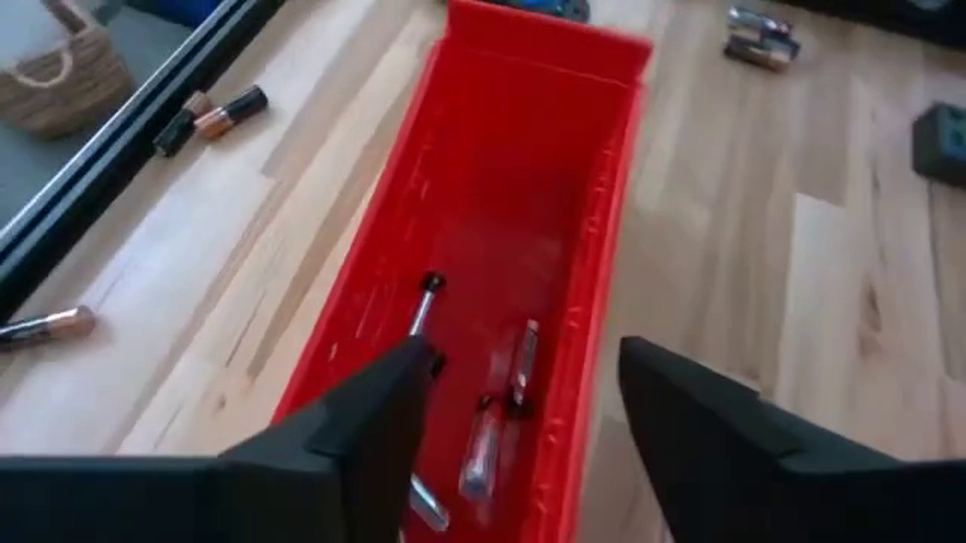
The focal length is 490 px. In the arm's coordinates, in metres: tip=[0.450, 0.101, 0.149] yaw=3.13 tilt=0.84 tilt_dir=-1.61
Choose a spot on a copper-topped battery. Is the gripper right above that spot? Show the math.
Copper-topped battery: pixel (230, 115)
Where the gripper would land: (500, 455)
Offset right in the image ≈ -0.175 m
Offset up in the image ≈ 0.208 m
Image right, in the arm's axes = (cos(yaw), sin(yaw)) = (cos(3.13), sin(3.13)) = (-1.000, 0.012)
Image up, in the arm's axes = (-sin(yaw), cos(yaw)) = (-0.012, -1.000)
Move = offset right × image right + offset up × image up = -0.175 × (-1.000, 0.012) + 0.208 × (-0.012, -1.000) = (0.173, -0.210) m
Target = tip + move = (0.450, 0.101) + (0.173, -0.210) = (0.623, -0.109) m
Distance to move = √(0.173² + (-0.210)²) = 0.272 m
Lined up (within 0.02 m)? 0.272 ≥ 0.02, so no
